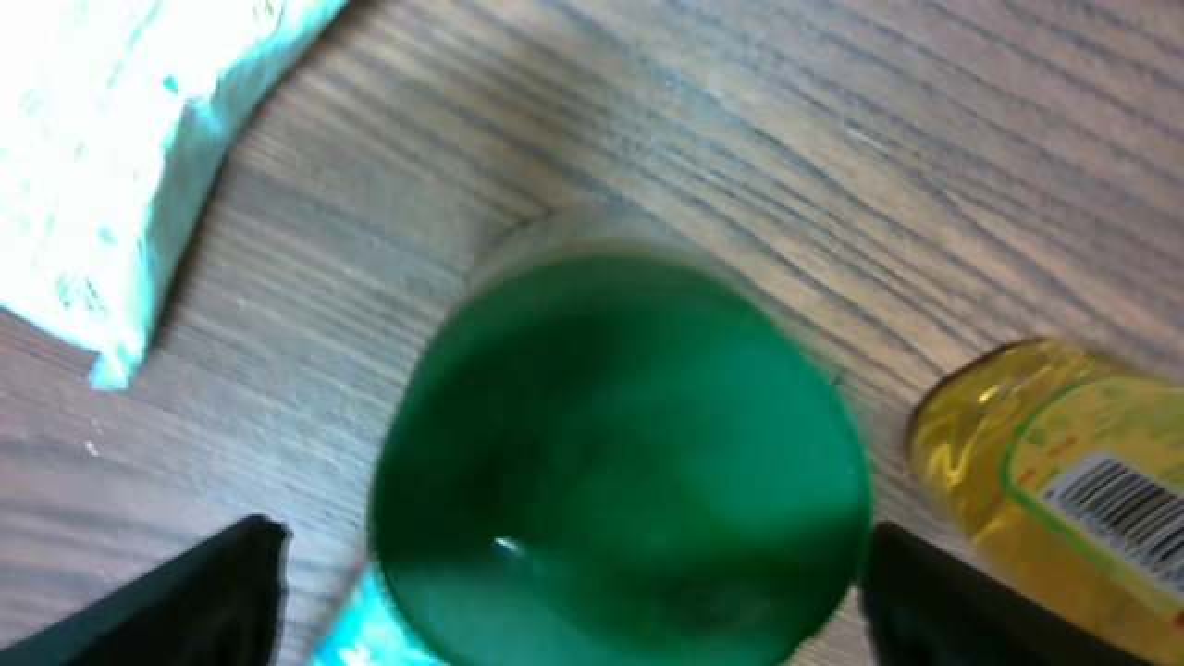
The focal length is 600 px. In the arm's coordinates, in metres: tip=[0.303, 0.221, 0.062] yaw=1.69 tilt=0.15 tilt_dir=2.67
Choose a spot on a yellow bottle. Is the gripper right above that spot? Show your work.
Yellow bottle: pixel (1046, 446)
Going straight down, the gripper lands at: (565, 383)
Offset right in the image ≈ 0.105 m
Offset up in the image ≈ -0.004 m
Image right, in the arm's axes = (cos(yaw), sin(yaw)) = (cos(1.69), sin(1.69)) = (-0.119, 0.993)
Image up, in the arm's axes = (-sin(yaw), cos(yaw)) = (-0.993, -0.119)
Move = offset right * image right + offset up * image up = 0.105 * (-0.119, 0.993) + (-0.004) * (-0.993, -0.119) = (-0.009, 0.105) m
Goal = tip + move = (0.303, 0.221) + (-0.009, 0.105) = (0.294, 0.326) m
Distance to move = sqrt((-0.009)^2 + 0.105^2) = 0.105 m
Lined up (within 0.02 m)? 0.105 >= 0.02, so no
